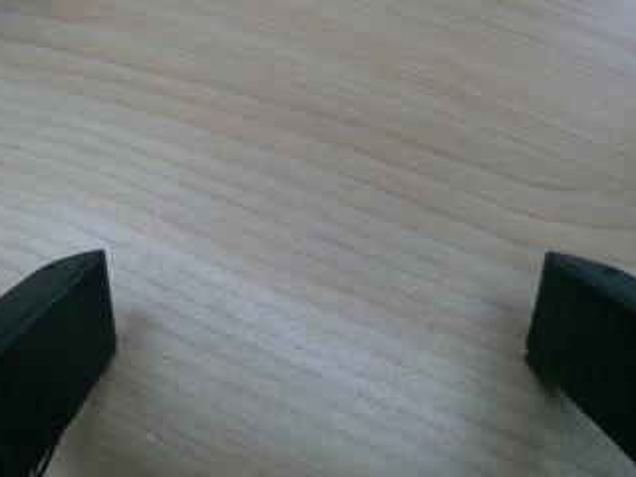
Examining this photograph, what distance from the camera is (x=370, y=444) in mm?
92

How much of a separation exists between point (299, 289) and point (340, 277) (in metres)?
0.01

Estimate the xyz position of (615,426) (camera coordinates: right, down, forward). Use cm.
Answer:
(4.7, 3.0, 7.2)

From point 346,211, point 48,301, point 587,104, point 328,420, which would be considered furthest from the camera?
point 587,104

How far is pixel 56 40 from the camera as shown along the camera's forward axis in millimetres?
135

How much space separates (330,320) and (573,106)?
100 mm

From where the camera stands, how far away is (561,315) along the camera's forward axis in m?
0.08

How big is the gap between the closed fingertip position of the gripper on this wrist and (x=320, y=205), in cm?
1.5

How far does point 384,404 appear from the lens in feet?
0.31

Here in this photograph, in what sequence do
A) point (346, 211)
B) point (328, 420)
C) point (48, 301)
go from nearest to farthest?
point (48, 301) → point (328, 420) → point (346, 211)

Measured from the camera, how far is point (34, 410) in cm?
5.8

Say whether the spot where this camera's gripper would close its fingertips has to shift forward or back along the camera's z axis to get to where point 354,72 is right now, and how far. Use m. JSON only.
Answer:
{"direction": "forward", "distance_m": 0.024}

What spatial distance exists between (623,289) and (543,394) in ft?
0.13

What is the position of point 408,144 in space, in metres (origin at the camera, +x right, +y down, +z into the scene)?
(0.025, -0.027, 0.125)

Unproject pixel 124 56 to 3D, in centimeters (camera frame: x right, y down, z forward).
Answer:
(-6.2, -5.9, 13.4)

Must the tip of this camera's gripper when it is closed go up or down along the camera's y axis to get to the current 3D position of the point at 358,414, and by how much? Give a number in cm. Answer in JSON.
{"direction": "down", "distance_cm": 3.2}

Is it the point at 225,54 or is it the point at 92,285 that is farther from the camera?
the point at 225,54

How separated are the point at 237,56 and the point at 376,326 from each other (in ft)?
0.31

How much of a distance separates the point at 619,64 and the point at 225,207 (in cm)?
13.3

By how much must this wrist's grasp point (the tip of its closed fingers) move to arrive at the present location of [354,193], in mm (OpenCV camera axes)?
(10, -18, 4)

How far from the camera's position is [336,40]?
0.467 feet

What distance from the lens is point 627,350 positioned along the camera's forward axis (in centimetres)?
6.9

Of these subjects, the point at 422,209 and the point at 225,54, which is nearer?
the point at 422,209

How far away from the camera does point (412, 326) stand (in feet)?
0.34

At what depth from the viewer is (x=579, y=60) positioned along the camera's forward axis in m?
0.14

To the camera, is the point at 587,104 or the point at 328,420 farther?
the point at 587,104

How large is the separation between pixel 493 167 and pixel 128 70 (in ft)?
0.37
